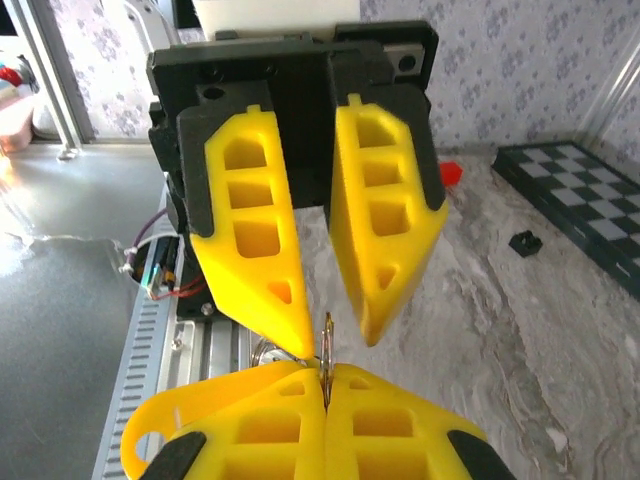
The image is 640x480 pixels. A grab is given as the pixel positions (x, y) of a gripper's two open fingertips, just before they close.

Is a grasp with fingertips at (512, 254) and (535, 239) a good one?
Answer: Yes

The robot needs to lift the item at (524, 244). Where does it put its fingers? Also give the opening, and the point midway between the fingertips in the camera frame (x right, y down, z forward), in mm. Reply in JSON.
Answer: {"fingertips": [[504, 236], [545, 256]], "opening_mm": 61, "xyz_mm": [299, 8, 572]}

